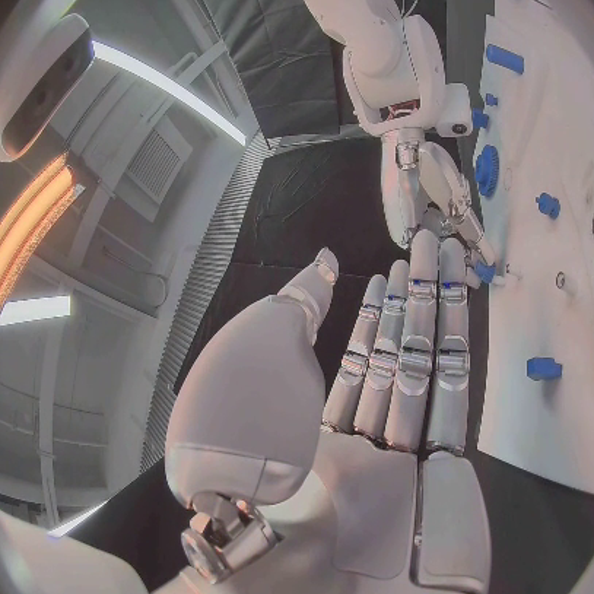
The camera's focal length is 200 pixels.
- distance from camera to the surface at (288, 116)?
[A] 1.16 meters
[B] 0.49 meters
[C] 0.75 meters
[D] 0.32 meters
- A
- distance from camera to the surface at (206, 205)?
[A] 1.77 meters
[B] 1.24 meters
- A
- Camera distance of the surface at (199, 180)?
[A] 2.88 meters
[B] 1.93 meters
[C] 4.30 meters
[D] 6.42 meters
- B
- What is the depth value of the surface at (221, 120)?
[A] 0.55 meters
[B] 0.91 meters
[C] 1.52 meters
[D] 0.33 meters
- C
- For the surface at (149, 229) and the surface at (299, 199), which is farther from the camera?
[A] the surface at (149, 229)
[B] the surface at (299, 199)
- A
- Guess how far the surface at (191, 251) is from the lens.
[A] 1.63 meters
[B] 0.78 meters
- A
